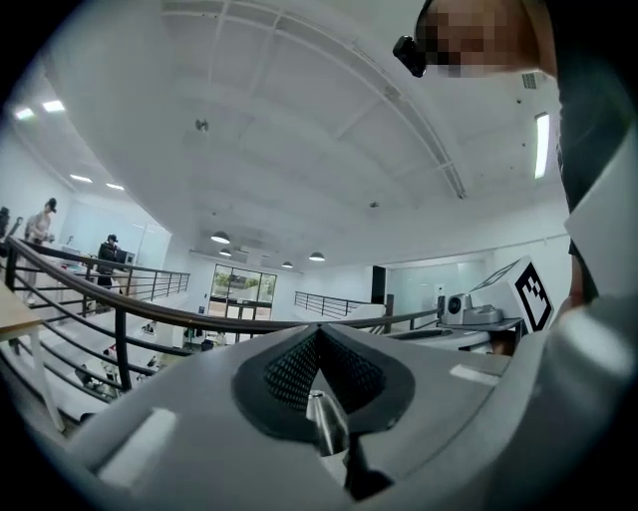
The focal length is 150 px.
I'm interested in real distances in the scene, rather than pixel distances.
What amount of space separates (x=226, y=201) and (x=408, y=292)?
6.734 metres

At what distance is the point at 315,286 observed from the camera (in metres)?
6.703

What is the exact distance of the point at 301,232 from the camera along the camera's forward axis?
5663mm

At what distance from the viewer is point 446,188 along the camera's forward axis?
2.625 metres

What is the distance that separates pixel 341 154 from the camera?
246.2cm

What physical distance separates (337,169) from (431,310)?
10.545ft

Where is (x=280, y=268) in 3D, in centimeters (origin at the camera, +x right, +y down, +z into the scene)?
(-187.5, 81.8, 720.2)

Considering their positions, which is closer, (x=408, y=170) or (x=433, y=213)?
(x=408, y=170)

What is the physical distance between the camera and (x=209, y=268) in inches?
232.42

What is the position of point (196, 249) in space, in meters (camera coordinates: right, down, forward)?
(-5.258, -0.140, 5.452)

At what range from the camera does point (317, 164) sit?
2755mm

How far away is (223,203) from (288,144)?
2948 mm

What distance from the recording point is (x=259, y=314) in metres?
6.764

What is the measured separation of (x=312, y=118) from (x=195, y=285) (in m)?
7.363

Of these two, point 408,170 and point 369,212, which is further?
point 369,212

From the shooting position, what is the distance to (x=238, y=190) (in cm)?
354.8

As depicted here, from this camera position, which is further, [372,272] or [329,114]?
[372,272]

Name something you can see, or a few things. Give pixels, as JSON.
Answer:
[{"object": "lamp", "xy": [327, 425]}]
